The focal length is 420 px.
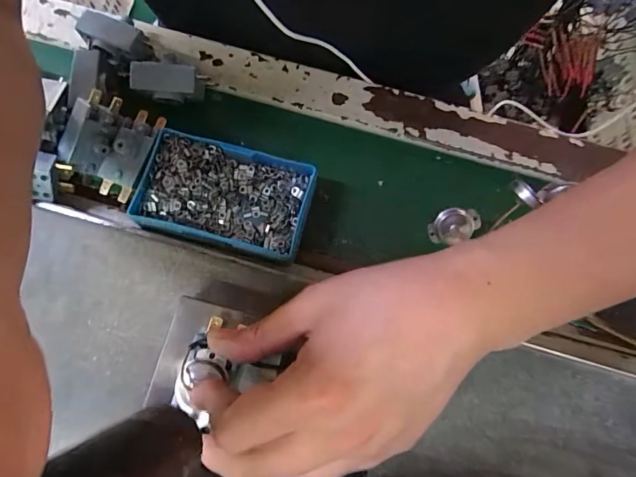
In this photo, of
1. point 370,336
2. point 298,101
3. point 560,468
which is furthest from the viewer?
point 298,101

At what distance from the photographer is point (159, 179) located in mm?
292

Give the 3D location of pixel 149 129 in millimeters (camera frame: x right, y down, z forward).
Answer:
(-121, -78, 299)

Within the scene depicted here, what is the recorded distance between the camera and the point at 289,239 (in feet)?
0.951

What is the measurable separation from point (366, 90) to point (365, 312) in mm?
207

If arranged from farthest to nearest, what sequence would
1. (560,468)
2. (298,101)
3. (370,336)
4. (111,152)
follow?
(298,101)
(111,152)
(560,468)
(370,336)

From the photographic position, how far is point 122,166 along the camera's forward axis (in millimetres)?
288

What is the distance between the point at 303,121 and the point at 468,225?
0.596 ft

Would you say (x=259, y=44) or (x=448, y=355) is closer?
(x=448, y=355)

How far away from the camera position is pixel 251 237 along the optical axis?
0.294 m

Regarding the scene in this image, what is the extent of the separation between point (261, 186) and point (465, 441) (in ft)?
0.701

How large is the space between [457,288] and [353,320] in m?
0.046

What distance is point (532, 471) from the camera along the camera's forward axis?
0.810 ft

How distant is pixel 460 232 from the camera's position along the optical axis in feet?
0.960

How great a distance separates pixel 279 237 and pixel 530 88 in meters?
0.737

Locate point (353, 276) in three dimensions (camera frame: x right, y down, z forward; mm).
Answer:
(16, 17, 192)

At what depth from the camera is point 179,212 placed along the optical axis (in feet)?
0.951

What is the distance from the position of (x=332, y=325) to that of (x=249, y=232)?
0.444 ft

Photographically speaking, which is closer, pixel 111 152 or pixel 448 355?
pixel 448 355

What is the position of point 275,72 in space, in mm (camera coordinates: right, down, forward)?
(-33, -130, 326)

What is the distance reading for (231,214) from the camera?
300 millimetres

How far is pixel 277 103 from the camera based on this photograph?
0.323 meters
